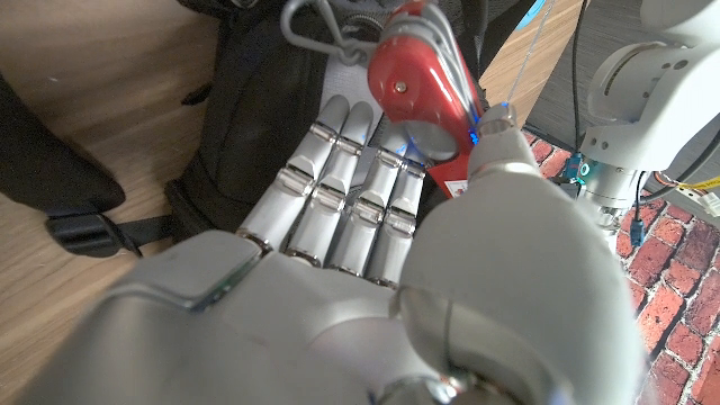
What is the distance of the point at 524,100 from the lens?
697mm

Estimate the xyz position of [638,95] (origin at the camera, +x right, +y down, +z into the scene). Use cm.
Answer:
(27.4, -10.8, 25.0)

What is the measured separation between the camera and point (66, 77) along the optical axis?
0.476 feet

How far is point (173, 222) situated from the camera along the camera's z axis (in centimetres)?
23.7

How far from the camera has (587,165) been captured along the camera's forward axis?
0.964 feet

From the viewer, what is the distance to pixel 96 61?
5.84 inches

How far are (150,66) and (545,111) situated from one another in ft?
7.289

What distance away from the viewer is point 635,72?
25.3cm

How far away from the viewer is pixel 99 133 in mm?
169

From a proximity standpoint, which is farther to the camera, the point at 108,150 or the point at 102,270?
the point at 102,270

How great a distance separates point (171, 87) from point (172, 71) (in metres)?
0.010

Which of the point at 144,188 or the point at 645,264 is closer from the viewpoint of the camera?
the point at 144,188

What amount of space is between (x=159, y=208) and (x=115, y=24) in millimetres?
133

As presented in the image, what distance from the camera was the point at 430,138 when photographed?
11.8cm

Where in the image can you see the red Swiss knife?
(419,83)

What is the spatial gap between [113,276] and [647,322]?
1.083 m

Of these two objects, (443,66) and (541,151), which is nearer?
(443,66)

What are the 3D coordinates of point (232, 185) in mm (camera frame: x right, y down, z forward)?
(-91, -17, 172)
